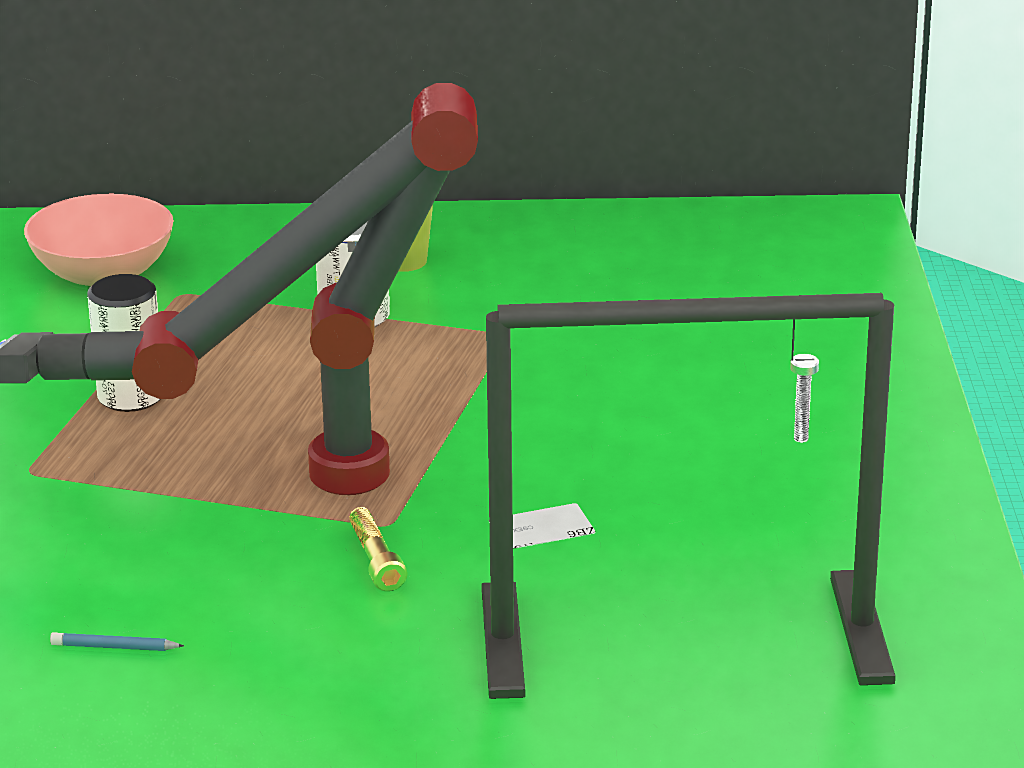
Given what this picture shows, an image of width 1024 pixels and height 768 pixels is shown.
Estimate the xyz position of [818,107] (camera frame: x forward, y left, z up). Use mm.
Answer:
(3059, -344, 310)

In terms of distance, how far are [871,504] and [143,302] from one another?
2.516 ft

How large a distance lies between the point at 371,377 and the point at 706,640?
0.557 meters

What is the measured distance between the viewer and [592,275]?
9.575 ft

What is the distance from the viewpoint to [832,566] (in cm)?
241.7

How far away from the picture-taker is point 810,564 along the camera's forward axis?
2.420 m

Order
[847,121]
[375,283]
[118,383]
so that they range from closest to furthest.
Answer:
[375,283], [118,383], [847,121]

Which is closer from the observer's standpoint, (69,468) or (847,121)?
(69,468)

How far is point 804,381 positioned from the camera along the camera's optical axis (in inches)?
86.57

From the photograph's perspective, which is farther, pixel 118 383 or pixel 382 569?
pixel 118 383

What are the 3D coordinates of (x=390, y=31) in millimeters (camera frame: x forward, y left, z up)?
(3007, 134, 389)

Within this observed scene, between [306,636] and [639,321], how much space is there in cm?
41.9

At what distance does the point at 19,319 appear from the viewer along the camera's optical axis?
2.844 m

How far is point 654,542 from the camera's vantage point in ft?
8.051

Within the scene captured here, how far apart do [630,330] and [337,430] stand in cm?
42.2

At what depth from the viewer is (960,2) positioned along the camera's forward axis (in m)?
4.719

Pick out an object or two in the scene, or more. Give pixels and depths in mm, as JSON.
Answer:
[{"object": "bolt", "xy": [804, 373], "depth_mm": 2188}, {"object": "card", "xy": [549, 525], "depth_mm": 2479}]

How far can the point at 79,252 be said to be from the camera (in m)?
2.964
